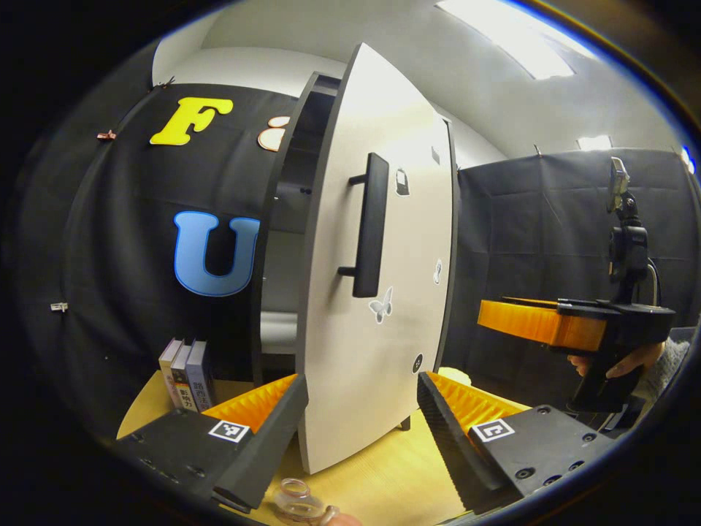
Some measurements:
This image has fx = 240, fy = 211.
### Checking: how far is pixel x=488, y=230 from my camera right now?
The estimated depth of pixel x=488, y=230 from the camera is 47.5 in.

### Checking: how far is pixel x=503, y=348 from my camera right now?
The estimated depth of pixel x=503, y=348 from the camera is 39.5 in.

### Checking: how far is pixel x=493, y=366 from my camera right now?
The estimated depth of pixel x=493, y=366 from the camera is 40.3 in.

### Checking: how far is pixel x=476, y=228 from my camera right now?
The estimated depth of pixel x=476, y=228 from the camera is 50.0 in.

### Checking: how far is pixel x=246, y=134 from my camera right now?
The estimated depth of pixel x=246, y=134 from the camera is 28.8 in.

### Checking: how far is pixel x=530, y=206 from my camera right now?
The estimated depth of pixel x=530, y=206 from the camera is 38.1 in.

